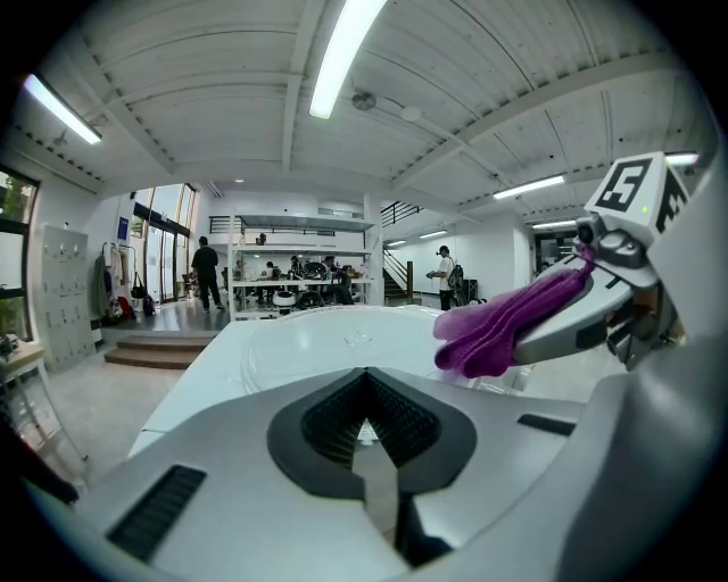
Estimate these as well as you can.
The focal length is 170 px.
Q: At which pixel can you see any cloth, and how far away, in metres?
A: (501, 331), 0.10 metres
